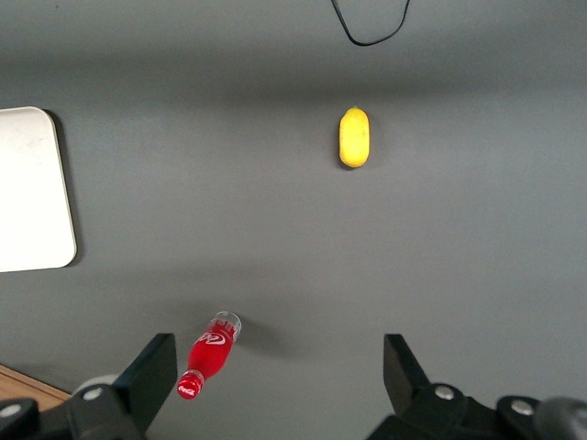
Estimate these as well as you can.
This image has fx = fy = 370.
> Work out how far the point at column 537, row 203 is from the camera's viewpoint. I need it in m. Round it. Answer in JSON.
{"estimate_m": 0.57}
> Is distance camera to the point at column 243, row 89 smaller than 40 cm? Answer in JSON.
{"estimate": false}
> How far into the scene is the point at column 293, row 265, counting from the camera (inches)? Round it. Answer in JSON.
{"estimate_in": 23}
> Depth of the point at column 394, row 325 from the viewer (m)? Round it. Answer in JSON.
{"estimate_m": 0.61}
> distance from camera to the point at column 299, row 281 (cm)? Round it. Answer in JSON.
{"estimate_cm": 60}
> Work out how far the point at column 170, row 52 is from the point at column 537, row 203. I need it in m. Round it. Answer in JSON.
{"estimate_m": 0.61}
